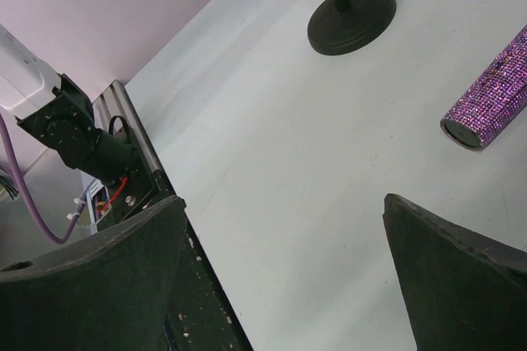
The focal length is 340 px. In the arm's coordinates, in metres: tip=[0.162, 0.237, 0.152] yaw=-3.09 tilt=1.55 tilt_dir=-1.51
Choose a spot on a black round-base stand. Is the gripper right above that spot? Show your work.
Black round-base stand: at (353, 16)
Where the gripper would land: (381, 288)
Error right in the picture ≈ 0.029 m (as if seen from straight overhead; perspective puts the point's pixel left of the landing spot)
Error up in the picture ≈ 0.298 m
Picture right, in the arm's axes = (cos(yaw), sin(yaw)) = (cos(-3.09), sin(-3.09)) = (-0.999, -0.052)
Picture up, in the arm's axes = (-sin(yaw), cos(yaw)) = (0.052, -0.999)
Move = error right × picture right + error up × picture up = 0.029 × (-0.999, -0.052) + 0.298 × (0.052, -0.999) = (-0.013, -0.299) m
Target = tip + move = (0.162, 0.237) + (-0.013, -0.299) = (0.149, -0.062) m
Distance to move = √((-0.013)² + (-0.299)²) = 0.299 m
Lined up (within 0.02 m)? 0.299 ≥ 0.02, so no
